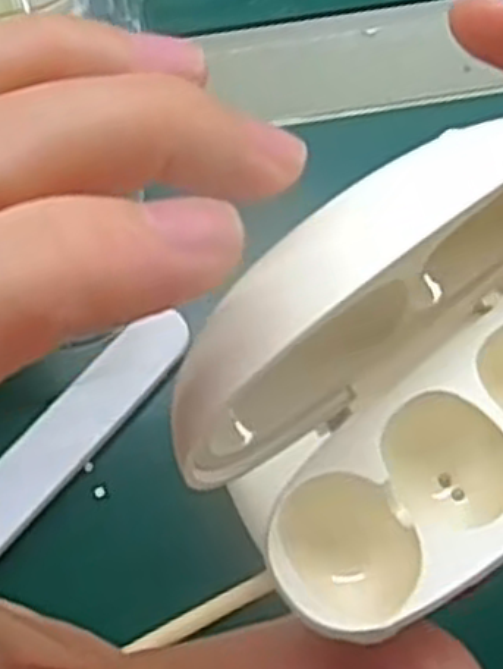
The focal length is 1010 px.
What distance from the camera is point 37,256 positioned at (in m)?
0.091

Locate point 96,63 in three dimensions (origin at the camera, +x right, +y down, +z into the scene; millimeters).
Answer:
(-18, -32, 115)

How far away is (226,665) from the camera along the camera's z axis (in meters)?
0.132

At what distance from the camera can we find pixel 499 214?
13.6 cm

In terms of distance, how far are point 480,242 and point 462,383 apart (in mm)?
20

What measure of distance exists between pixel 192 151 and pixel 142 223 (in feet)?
0.055

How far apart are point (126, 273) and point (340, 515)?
0.053 meters

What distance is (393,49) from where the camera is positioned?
1.154ft

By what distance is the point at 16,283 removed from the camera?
0.090 meters

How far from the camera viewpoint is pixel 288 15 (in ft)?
1.160

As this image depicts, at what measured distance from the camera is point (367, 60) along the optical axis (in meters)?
0.354

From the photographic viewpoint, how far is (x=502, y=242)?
137mm

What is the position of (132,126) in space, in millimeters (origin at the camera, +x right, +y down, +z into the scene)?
(-13, -22, 108)

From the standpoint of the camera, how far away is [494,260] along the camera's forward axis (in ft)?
0.449

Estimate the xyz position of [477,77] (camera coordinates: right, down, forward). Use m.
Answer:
(0.080, -0.091, 0.350)
